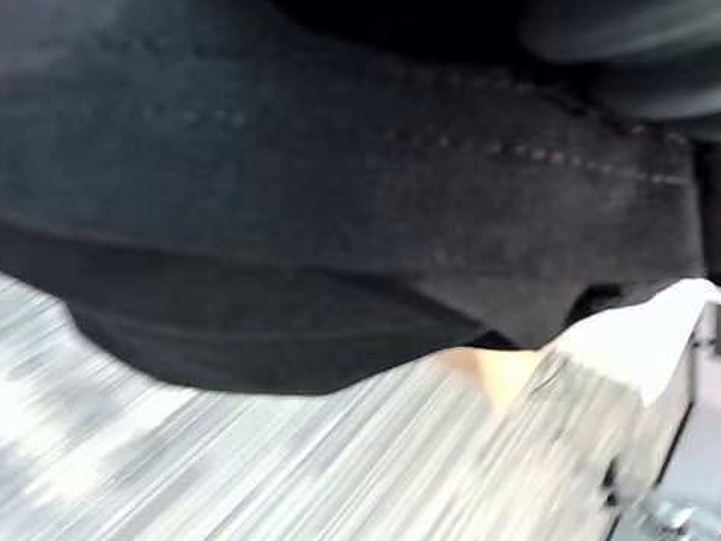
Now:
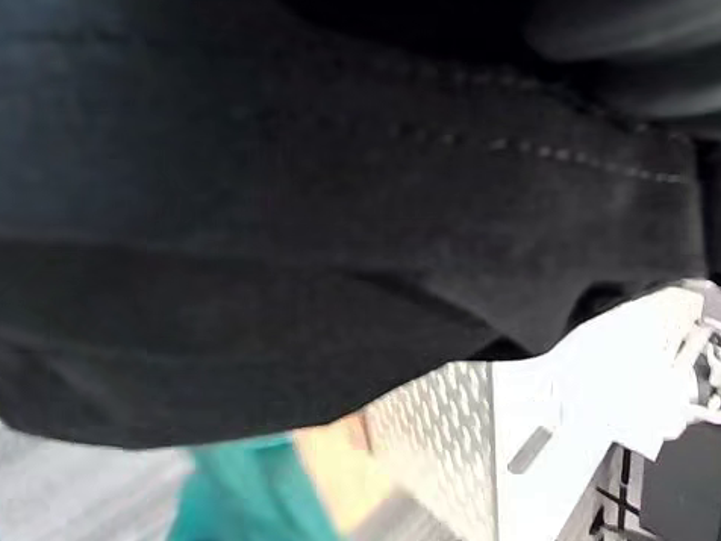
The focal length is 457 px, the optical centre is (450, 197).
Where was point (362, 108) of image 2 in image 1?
moved
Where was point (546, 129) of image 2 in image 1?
moved
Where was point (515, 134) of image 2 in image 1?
moved
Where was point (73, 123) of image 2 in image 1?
on the gripper
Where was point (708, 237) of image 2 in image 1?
on the gripper
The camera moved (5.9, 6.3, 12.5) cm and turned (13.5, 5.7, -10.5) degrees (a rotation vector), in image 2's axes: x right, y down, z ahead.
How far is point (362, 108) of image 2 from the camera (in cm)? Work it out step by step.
Match in image 1: it moved, so can't triangulate
Estimated depth ≈ 6.6 cm
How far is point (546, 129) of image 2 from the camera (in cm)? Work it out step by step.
Match in image 1: it moved, so can't triangulate
Estimated depth ≈ 7.2 cm
